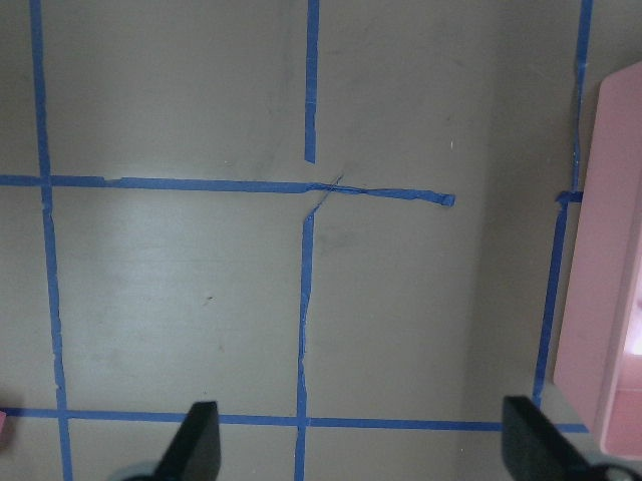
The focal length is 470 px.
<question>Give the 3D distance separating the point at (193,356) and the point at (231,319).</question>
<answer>2.2 inches</answer>
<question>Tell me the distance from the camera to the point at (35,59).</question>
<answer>16.0 inches</answer>
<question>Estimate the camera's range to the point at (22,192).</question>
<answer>16.9 inches</answer>
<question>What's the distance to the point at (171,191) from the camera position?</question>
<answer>16.8 inches</answer>
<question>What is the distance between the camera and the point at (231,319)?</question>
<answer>17.7 inches</answer>
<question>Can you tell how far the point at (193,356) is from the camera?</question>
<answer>18.0 inches</answer>
